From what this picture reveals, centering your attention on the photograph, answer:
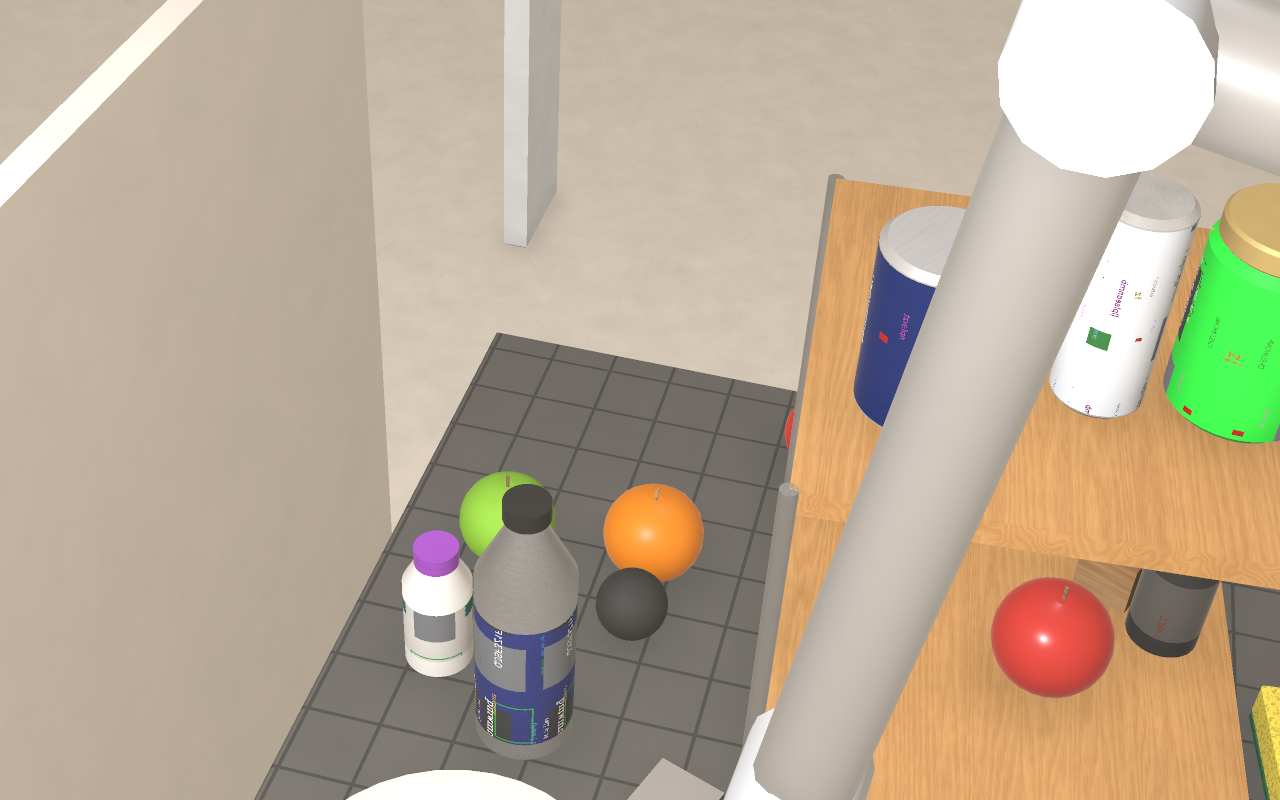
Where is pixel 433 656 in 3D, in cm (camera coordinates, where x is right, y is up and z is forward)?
(-13.9, -17.3, 116.2)

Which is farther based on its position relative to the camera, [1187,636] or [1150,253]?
[1187,636]

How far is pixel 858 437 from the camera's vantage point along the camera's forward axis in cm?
94.5

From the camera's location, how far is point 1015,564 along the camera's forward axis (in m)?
1.26

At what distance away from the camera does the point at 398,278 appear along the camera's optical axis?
2739 mm

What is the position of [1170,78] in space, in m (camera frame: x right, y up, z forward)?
(0.168, 0.102, 0.548)

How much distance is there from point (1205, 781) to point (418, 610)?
524mm

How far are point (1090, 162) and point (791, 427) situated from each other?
2.511 feet

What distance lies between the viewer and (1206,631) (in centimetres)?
122.2

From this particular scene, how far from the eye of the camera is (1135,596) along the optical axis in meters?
1.20

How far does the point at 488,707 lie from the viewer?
3.626ft

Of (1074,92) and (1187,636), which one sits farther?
(1187,636)

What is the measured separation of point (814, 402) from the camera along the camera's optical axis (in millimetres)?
966

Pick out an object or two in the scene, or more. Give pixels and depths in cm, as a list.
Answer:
- ball (631, 604): 117.7 cm

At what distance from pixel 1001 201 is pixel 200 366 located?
27.00 inches

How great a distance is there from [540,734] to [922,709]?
0.26m

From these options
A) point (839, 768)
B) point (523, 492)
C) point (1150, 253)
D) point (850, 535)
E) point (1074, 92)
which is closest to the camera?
point (1074, 92)

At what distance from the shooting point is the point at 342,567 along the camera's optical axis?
60.81 inches
